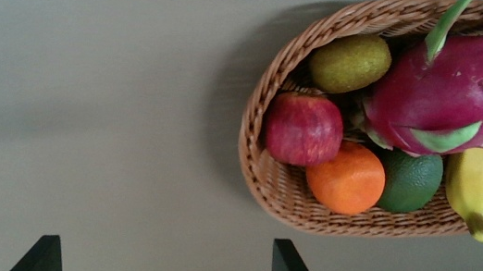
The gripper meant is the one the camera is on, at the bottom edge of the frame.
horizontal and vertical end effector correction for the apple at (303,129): right: 0.11 metres / up: 0.04 metres
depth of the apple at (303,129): 0.30 metres
